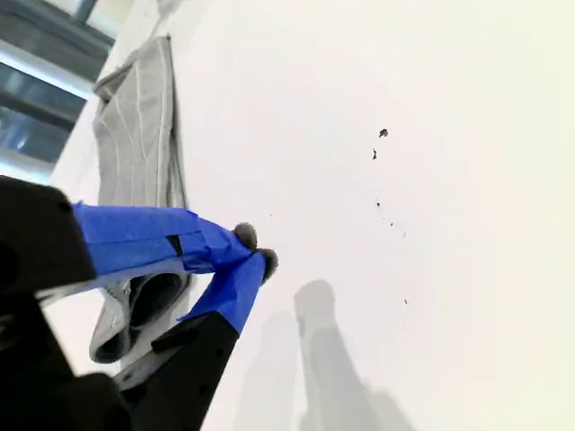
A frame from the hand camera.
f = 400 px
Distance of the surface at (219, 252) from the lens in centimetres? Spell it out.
Eleven centimetres.

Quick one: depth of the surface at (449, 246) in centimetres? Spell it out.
Twelve centimetres.

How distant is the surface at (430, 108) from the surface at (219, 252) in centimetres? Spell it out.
Nine centimetres.

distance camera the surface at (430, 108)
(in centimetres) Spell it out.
Fourteen centimetres.

